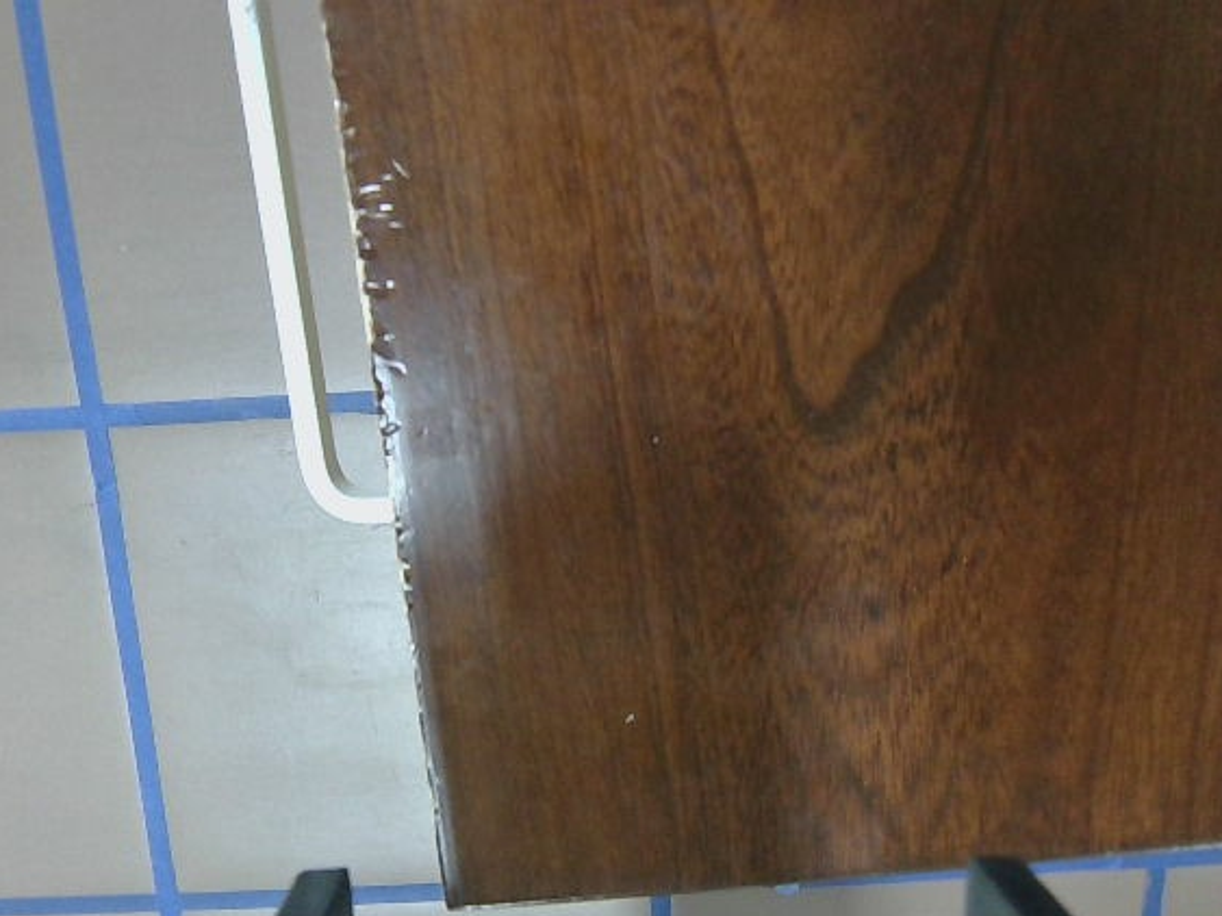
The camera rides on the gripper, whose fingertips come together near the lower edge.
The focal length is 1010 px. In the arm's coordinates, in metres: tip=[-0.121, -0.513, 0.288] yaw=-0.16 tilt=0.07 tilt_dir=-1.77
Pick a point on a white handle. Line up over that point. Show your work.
White handle: pixel (261, 103)
Where the gripper would land: (629, 701)
Error right in the image: about -0.093 m
Error up in the image: about 0.149 m
Image right, in the arm's axes = (cos(yaw), sin(yaw)) = (cos(-0.16), sin(-0.16)) = (0.987, -0.159)
Image up, in the arm's axes = (-sin(yaw), cos(yaw)) = (0.159, 0.987)
Move = error right * image right + error up * image up = -0.093 * (0.987, -0.159) + 0.149 * (0.159, 0.987) = (-0.068, 0.162) m
Target = tip + move = (-0.121, -0.513) + (-0.068, 0.162) = (-0.189, -0.351) m
Length of the move = sqrt((-0.068)^2 + 0.162^2) = 0.176 m
Lined up before moving (within 0.02 m)? 0.176 >= 0.02, so no
